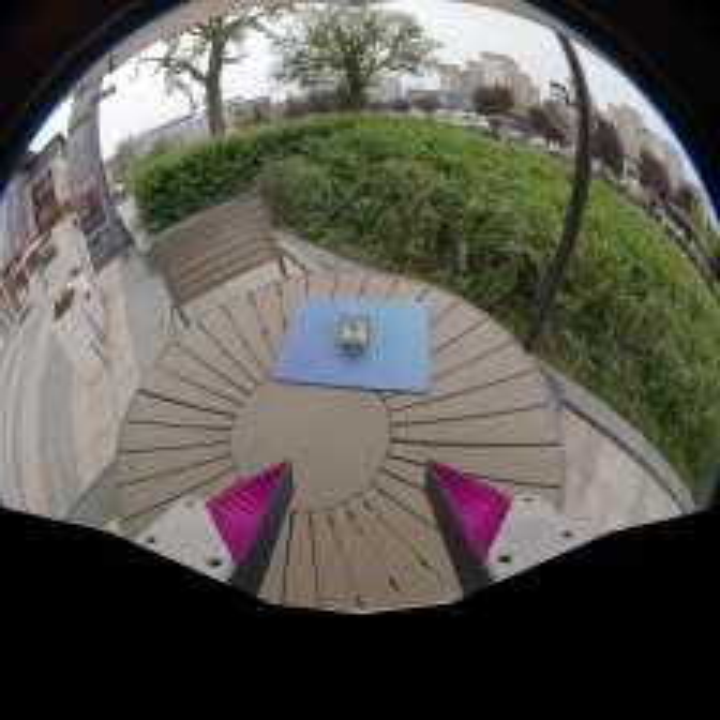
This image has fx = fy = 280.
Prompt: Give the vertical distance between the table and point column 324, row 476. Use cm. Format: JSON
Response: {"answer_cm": 0.0}

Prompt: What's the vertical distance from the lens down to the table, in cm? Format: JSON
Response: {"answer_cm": 37.1}

